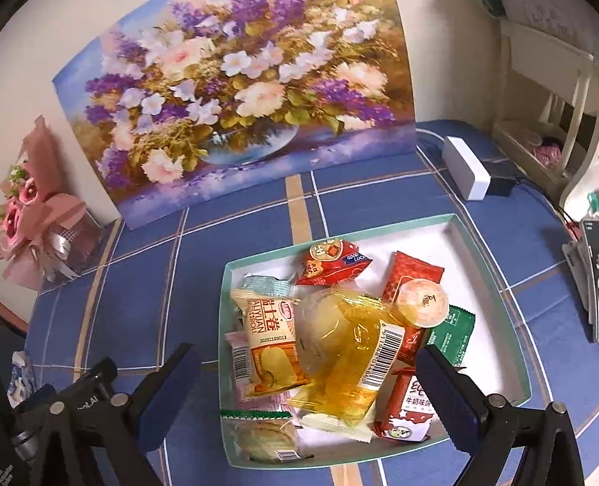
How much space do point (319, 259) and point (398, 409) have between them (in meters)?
0.158

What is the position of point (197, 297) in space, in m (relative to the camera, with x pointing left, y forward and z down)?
(0.139, 0.325, 0.071)

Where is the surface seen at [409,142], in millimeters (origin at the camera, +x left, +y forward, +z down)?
(-189, 399, -180)

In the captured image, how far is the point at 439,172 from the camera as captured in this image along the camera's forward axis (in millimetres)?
368

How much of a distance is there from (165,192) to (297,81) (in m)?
0.303

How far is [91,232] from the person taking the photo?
18.56 inches

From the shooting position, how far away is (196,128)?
1.204 ft

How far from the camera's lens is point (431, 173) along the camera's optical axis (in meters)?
0.370

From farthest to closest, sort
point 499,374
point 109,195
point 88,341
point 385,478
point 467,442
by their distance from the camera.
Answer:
point 109,195, point 88,341, point 499,374, point 385,478, point 467,442

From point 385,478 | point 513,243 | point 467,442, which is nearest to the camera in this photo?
point 467,442

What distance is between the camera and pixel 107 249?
18.46 inches

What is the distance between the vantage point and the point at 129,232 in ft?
1.563

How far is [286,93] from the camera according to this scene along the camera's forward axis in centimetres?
34.5

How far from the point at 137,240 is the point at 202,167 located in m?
0.204

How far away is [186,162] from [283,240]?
0.228 m

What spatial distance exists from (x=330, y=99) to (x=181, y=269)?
0.347 metres

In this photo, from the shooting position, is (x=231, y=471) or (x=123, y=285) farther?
(x=123, y=285)

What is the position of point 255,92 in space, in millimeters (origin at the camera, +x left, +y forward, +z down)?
(67, 340, -230)

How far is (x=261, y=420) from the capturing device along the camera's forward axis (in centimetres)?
16.9

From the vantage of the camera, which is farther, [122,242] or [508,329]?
[122,242]

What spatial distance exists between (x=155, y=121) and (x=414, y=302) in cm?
44.7

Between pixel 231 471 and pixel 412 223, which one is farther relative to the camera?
pixel 412 223

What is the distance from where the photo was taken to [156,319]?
12.57 inches
